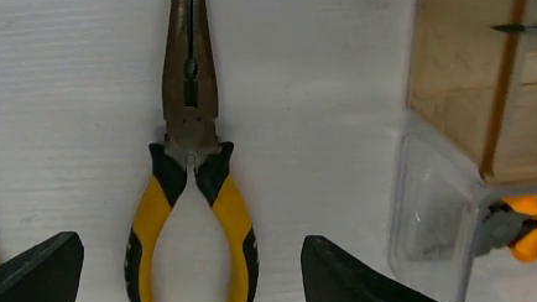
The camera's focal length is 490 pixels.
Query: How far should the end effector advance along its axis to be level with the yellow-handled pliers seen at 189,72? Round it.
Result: about 7 cm
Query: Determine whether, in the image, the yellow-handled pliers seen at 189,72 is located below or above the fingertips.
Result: above
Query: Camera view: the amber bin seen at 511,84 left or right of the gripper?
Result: right
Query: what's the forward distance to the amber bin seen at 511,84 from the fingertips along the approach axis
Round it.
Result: about 3 cm
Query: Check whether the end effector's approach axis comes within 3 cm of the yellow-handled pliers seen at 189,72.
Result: yes
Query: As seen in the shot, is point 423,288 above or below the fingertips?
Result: below
